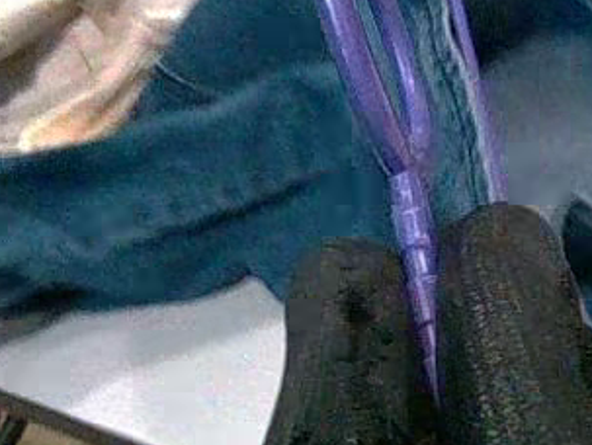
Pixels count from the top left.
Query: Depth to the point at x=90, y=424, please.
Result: The point at x=90, y=424 sits about 259 mm away.
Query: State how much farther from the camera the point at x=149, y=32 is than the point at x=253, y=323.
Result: Approximately 102 mm.
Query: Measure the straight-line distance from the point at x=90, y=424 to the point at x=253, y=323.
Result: My estimate is 62 mm.
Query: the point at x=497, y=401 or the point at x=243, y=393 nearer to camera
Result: The nearer one is the point at x=497, y=401.
